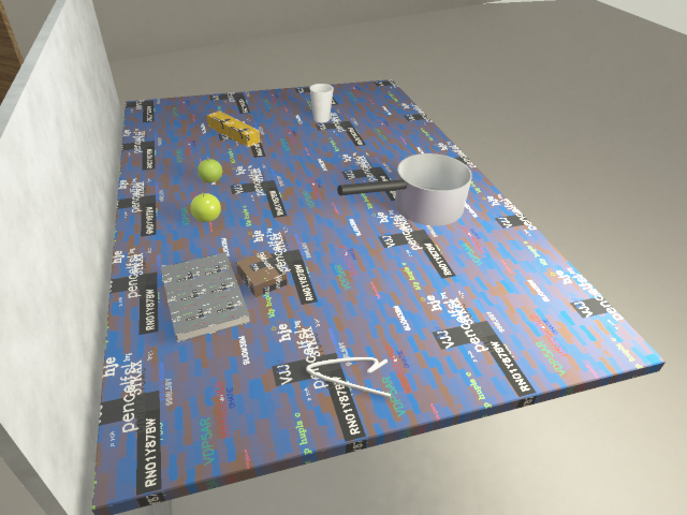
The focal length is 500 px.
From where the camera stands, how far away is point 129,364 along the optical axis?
83.4 centimetres

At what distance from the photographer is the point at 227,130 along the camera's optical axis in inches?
57.06

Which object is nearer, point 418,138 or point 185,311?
point 185,311

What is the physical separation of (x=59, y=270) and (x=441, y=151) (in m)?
1.029

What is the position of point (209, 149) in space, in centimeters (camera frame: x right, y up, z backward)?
(-37.2, 30.0, -140.2)

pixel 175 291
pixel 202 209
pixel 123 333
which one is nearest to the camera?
pixel 123 333

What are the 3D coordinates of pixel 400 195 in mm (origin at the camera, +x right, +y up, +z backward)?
(132, 142, -1161)

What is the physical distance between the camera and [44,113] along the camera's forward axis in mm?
810

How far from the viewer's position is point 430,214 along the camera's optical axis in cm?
113.6

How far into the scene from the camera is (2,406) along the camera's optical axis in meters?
0.506

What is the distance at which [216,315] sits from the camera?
896 mm

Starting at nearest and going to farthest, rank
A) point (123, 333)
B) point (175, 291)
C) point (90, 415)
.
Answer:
point (90, 415) < point (123, 333) < point (175, 291)

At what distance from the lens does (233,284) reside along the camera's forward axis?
3.147 feet

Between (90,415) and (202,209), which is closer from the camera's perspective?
(90,415)

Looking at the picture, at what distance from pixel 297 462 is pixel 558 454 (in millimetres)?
1104

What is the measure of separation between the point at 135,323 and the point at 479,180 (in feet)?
2.938

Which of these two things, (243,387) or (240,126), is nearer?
(243,387)

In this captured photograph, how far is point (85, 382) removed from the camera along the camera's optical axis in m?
0.788

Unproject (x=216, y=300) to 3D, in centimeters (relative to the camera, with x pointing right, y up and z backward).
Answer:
(-23.4, -8.0, -92.5)

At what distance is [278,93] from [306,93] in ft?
0.311

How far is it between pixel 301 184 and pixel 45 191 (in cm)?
63.2

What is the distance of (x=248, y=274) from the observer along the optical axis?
966 millimetres

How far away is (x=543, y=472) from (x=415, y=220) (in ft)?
2.904
